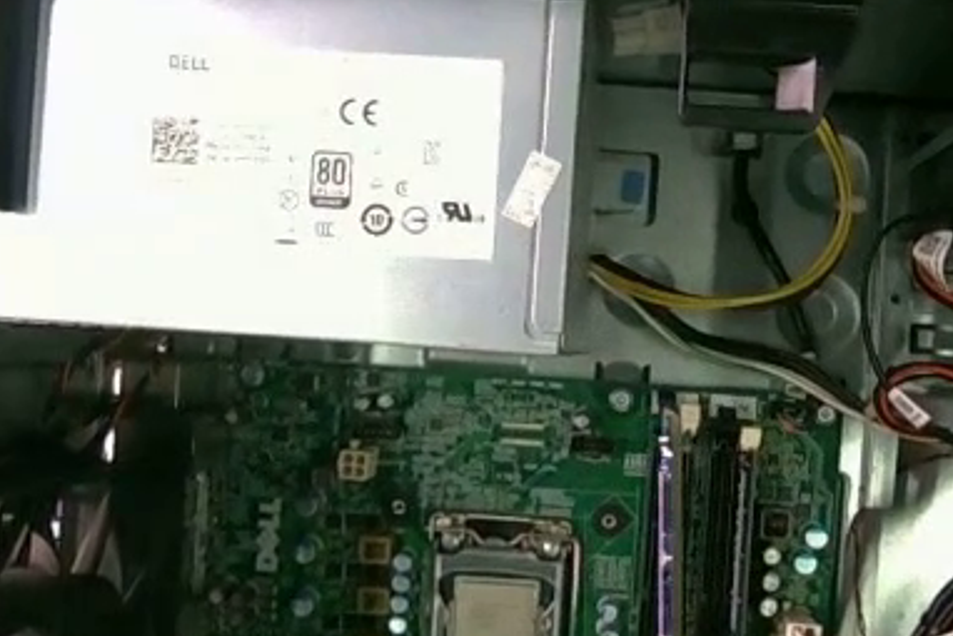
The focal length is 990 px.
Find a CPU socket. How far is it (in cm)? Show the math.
Position in the image: (500, 604)
Edges: (434, 609), (568, 615)
Apparent size = √((568 − 434)² + (615 − 609)²) = 134 px
Actual size ≈ 4.7 cm
Depth = focal length × actual size / apparent size = 990 × 4.7 / 134 = 34.7 cm
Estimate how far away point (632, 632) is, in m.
0.351
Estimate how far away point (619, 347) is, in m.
0.361
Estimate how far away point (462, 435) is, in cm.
35.3
